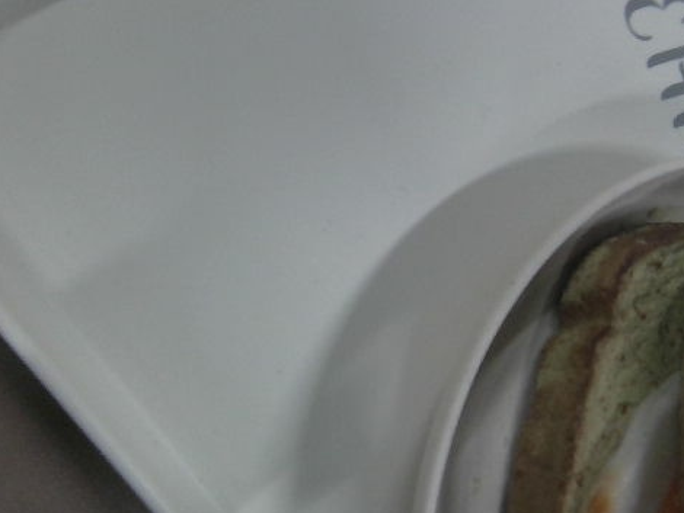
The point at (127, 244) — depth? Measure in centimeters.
15.2
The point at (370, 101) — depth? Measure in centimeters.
17.0
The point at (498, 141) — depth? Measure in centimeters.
18.5
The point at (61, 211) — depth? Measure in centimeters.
14.7
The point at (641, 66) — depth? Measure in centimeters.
20.1
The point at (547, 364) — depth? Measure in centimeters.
17.5
